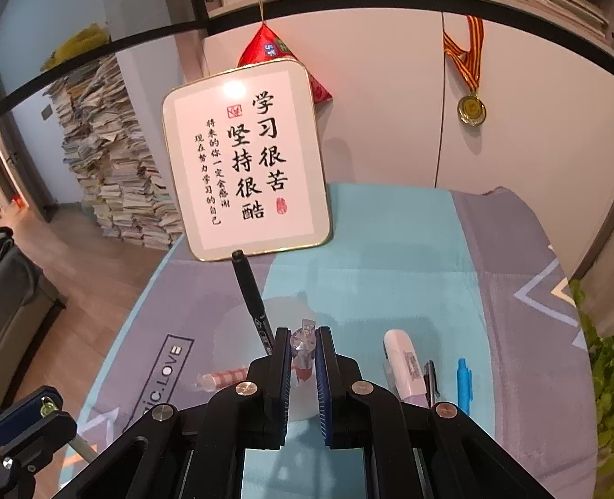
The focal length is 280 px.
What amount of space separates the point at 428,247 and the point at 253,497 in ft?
1.087

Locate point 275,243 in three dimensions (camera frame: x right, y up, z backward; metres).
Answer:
(-0.039, 0.008, -0.346)

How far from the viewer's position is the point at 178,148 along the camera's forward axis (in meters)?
0.307

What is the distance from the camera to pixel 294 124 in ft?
0.984

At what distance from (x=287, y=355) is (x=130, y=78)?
78.9 cm

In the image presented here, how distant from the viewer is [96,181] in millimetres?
1067

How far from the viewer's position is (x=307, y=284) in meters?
0.310

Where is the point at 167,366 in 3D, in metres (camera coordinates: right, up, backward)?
(-0.151, -0.125, -0.250)

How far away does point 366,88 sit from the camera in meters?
0.474

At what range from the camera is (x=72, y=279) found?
3.937 ft

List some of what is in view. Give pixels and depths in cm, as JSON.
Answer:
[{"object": "red pen", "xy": [304, 361], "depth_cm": 11.6}]

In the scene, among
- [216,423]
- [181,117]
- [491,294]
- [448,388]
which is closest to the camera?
[216,423]

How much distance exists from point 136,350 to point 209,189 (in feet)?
0.717

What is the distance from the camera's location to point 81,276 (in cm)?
120.8

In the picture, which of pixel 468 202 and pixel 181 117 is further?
pixel 468 202

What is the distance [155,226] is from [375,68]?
1086mm

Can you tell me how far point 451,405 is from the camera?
0.213ft
